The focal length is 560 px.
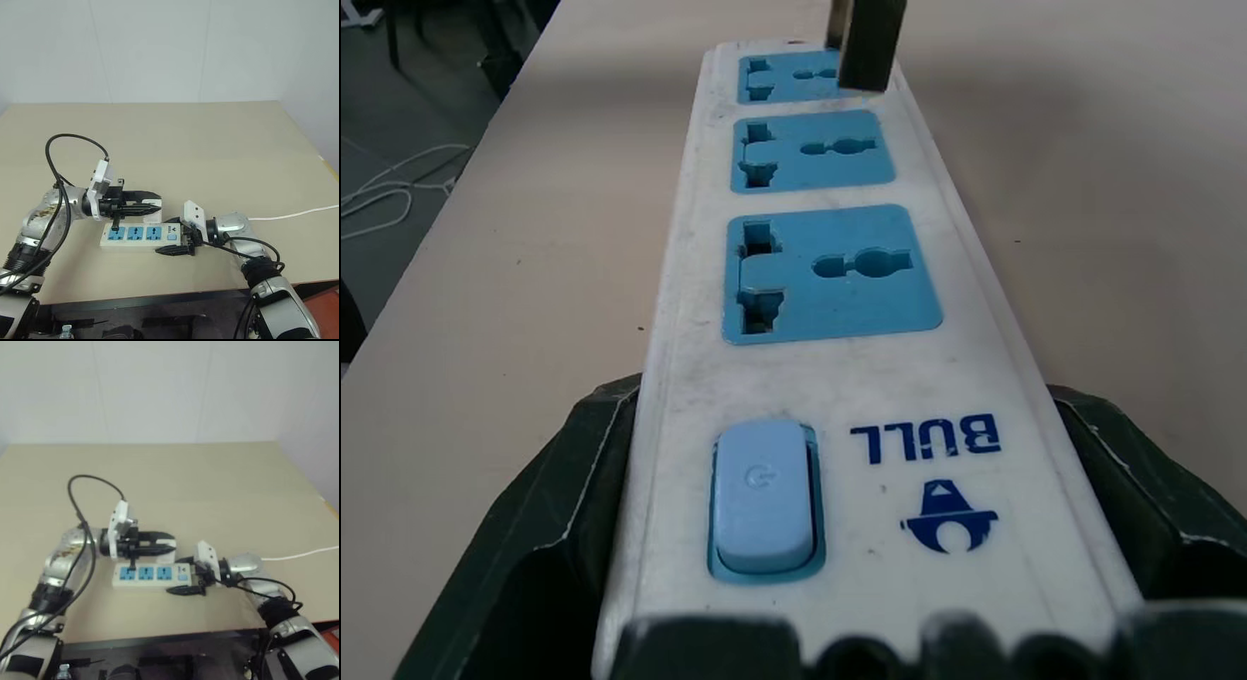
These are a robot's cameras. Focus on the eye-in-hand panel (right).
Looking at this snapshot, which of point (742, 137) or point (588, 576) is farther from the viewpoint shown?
point (742, 137)

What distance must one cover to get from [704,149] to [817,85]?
0.034 metres

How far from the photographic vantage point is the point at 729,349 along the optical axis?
7.9 cm

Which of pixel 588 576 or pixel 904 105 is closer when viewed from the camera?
pixel 588 576

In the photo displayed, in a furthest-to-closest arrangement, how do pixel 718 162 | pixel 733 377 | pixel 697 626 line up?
pixel 718 162, pixel 733 377, pixel 697 626

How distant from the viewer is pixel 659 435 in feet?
0.233

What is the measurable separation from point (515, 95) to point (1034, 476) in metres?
0.262

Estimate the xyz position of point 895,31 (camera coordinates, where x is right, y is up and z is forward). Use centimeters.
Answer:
(2.0, 5.5, 10.0)

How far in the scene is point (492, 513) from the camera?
6.2 centimetres

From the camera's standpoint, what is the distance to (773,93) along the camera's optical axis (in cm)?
13.3

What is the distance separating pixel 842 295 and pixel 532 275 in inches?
4.28

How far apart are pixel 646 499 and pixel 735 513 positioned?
0.038 feet

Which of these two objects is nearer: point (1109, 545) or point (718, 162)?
point (1109, 545)

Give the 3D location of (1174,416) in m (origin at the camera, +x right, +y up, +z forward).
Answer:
(0.080, -0.016, 0.114)

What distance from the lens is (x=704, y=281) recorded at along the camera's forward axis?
8.9 centimetres

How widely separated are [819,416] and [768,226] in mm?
40

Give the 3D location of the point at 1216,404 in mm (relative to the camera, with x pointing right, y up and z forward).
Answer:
(90, -14, 116)

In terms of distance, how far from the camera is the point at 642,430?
0.237 ft

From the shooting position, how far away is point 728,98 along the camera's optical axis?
0.443 feet

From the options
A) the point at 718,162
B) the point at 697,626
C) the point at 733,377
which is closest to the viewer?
the point at 697,626

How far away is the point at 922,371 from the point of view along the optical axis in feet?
0.247

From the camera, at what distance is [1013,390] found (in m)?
0.072

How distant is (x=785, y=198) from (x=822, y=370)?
41 millimetres
